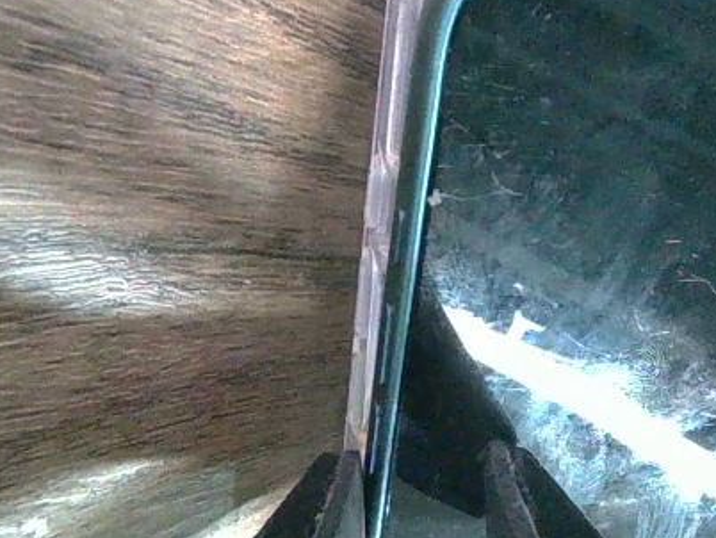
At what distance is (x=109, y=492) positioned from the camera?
7.9 cm

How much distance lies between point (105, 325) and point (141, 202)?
0.013 meters

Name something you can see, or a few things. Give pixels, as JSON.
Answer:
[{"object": "clear case", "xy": [399, 36]}]

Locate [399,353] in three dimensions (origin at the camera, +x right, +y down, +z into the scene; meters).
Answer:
(0.005, 0.011, 0.088)

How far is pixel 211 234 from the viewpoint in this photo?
0.075m

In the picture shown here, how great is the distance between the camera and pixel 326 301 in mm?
93

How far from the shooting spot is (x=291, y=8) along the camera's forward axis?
2.80 inches

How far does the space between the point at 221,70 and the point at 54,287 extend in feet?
0.083

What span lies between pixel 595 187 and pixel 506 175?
0.013 metres

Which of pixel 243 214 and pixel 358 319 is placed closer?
pixel 243 214

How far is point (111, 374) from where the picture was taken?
73 mm

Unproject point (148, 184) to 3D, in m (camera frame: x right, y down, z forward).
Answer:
(-0.020, -0.008, 0.068)

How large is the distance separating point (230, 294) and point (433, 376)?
0.093ft

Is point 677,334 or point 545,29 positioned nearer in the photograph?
point 545,29

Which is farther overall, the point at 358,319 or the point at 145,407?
the point at 358,319

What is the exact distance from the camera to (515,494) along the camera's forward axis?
0.076 meters

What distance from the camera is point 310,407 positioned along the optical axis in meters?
0.099

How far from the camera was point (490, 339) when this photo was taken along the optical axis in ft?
0.297
